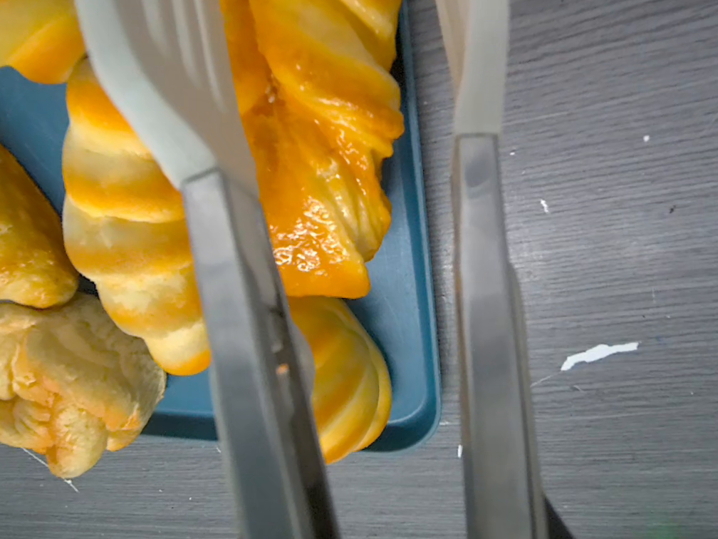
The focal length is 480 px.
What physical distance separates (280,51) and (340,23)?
0.020 meters

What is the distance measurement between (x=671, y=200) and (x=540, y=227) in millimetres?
49

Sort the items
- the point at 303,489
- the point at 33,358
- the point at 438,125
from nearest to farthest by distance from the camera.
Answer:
the point at 303,489 < the point at 438,125 < the point at 33,358

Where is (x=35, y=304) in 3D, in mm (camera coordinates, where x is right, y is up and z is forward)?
(-146, -13, 238)

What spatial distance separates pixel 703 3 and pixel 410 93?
3.89 inches

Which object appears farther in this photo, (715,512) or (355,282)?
(715,512)

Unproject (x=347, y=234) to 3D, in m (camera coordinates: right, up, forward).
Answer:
(-0.003, 0.012, 0.168)

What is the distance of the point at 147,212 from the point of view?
0.629ft

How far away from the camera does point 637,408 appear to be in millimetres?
216

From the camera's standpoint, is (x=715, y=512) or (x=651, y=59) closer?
(x=651, y=59)

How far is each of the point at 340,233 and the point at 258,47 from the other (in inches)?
2.45

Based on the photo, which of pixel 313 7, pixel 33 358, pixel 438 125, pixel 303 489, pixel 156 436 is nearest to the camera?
pixel 303 489

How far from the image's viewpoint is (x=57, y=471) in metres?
0.259

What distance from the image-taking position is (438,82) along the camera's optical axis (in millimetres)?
173

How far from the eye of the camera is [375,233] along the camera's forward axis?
17.8cm

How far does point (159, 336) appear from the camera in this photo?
0.217 meters

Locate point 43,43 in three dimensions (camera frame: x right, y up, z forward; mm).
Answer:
(-110, 76, 176)

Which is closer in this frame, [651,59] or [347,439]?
[651,59]

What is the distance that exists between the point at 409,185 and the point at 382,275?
1.68 inches

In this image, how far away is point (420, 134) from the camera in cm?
18.4

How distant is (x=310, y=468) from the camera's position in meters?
0.073

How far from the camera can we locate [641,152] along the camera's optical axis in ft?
0.535

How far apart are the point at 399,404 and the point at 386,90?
155mm
